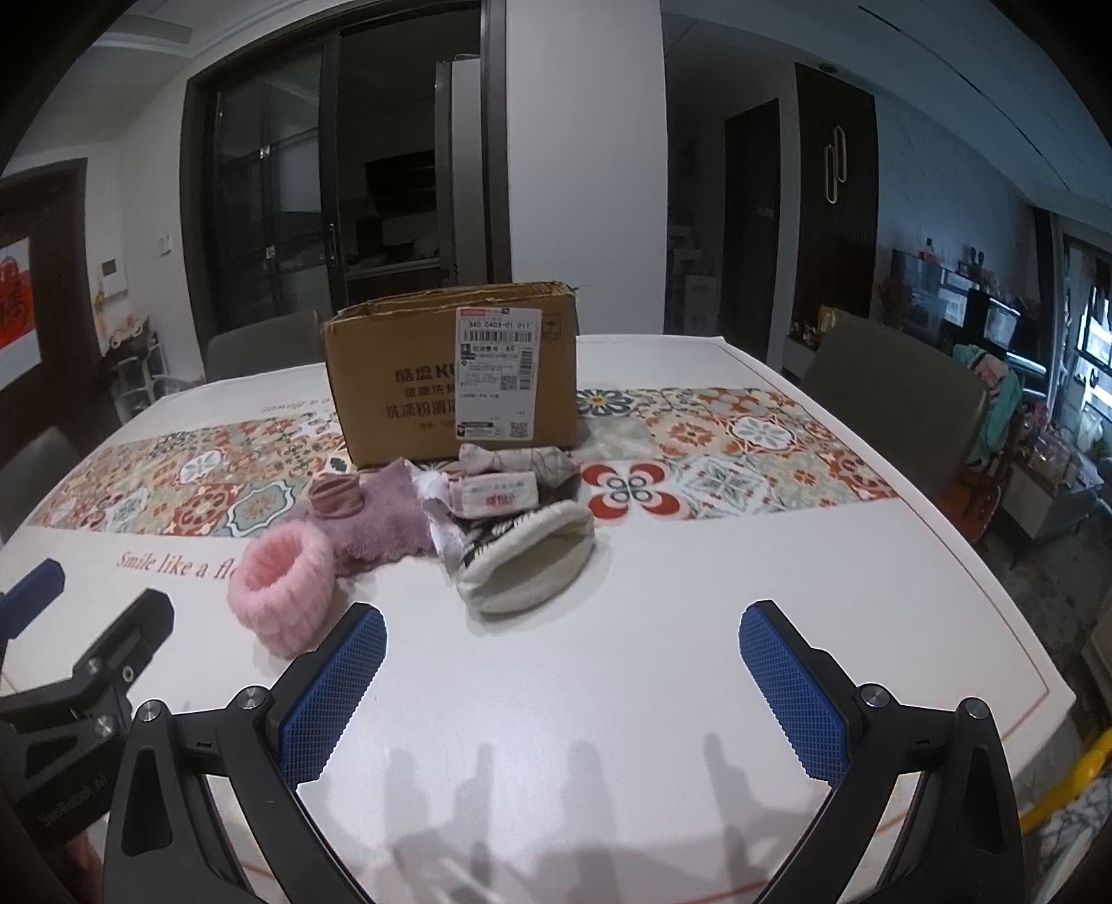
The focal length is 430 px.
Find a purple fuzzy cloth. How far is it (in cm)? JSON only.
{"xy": [379, 517], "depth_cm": 30.1}
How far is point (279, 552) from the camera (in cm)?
23.6
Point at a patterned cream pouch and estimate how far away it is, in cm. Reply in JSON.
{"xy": [521, 559], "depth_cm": 25.7}
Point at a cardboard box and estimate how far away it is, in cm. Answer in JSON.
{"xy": [452, 379], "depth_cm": 36.6}
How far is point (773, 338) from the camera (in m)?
2.57
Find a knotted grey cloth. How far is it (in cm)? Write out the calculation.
Pixel: (525, 459)
Edge pixels: (459, 453), (576, 471)
Size in the image = √((576 − 459)² + (471 − 453)²) = 118 px
Real size ≈ 9.3 cm
Distance = focal length × real size ÷ size in the image = 430 × 9.3 ÷ 118 = 33.9 cm
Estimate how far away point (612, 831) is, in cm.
14.1
